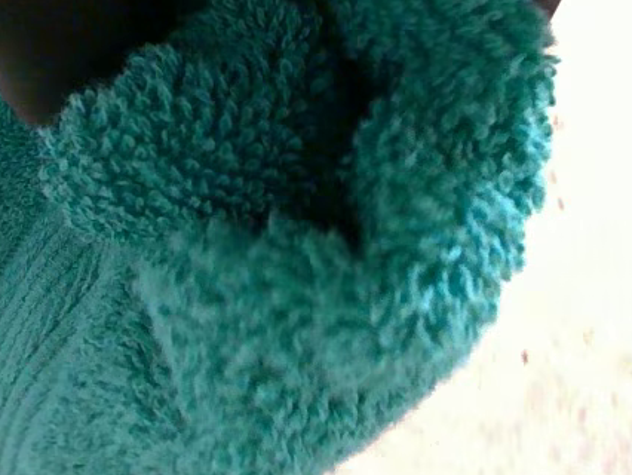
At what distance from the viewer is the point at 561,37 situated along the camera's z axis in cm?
59.0

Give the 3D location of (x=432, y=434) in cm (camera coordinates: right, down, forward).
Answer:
(9.2, 15.6, 49.0)

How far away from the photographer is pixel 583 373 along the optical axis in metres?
0.519

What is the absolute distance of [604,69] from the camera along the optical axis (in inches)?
23.10

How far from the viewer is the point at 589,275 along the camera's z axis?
53.8 centimetres

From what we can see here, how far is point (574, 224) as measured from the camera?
547 mm

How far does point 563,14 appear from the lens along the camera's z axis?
0.596m

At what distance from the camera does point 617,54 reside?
59.2 cm

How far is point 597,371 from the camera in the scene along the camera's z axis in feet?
1.708

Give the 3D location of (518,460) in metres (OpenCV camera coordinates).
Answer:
(0.160, 0.177, 0.496)

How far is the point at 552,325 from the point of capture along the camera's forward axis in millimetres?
523
